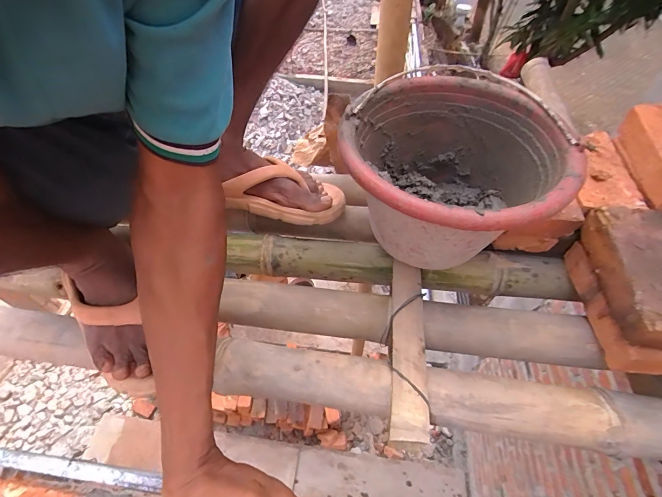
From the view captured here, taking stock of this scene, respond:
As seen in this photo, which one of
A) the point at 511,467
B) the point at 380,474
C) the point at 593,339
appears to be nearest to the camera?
the point at 593,339

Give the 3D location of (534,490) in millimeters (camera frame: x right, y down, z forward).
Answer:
(833, 990, 1350)

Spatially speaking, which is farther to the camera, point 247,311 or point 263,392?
point 247,311

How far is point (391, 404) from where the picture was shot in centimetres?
34.9

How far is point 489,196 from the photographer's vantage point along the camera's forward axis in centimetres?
43.2

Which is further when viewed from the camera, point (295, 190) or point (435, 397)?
point (295, 190)

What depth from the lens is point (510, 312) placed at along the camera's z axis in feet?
1.331

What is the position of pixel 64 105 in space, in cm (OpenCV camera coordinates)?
(-15.8, -8.5, 19.2)

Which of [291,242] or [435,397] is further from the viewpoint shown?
[291,242]

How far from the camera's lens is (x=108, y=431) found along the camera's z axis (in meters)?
2.061

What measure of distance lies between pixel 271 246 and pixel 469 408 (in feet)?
1.037

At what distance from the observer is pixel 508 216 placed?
27.6cm

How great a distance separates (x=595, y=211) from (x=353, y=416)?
2.171 meters

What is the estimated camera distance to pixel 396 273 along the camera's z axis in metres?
0.439

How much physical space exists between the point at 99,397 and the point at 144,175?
2.590 metres

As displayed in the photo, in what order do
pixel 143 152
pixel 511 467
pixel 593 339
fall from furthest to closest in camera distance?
pixel 511 467 → pixel 593 339 → pixel 143 152

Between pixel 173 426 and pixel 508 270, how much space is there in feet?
1.387

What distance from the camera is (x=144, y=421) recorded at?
6.801 feet

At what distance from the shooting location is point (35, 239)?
0.884 ft

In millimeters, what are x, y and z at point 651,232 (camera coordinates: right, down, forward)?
(356, -17, 363)

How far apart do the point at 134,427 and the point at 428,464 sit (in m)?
1.852

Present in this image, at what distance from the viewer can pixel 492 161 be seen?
0.443 metres

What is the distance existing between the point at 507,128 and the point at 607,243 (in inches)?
6.96
